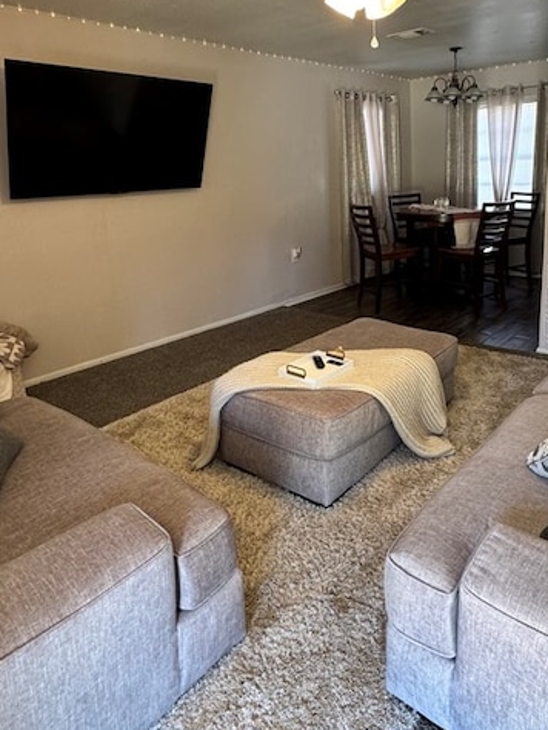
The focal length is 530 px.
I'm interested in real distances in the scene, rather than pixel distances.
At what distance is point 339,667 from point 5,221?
3188 mm

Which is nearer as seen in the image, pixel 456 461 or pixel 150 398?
pixel 456 461

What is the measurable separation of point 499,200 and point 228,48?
348 cm

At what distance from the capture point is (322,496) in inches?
87.5

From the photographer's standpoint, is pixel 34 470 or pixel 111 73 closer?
pixel 34 470

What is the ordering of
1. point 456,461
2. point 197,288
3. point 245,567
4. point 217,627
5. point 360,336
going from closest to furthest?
point 217,627
point 245,567
point 456,461
point 360,336
point 197,288

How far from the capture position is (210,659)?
1615 mm

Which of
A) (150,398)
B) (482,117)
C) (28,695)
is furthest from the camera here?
(482,117)

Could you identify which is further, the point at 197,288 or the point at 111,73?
the point at 197,288

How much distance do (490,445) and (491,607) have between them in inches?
26.5

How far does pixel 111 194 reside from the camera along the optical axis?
3839 millimetres

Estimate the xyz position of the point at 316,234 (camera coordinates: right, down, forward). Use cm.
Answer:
(46, -137, 534)

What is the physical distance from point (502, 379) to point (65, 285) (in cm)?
299

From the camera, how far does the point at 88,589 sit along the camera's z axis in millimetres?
1232

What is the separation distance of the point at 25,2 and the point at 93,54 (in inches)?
19.7

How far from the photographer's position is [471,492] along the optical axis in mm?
1456

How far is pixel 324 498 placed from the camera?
2.22m

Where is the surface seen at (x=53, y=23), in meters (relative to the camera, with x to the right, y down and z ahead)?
(-1.40, -2.21, 3.36)

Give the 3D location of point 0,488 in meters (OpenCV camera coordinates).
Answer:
(-0.77, 0.33, 1.72)

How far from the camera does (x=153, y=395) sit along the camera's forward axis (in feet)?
11.4

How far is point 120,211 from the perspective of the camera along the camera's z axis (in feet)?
12.9

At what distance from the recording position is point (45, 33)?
3.34m

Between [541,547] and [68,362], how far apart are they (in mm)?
3511
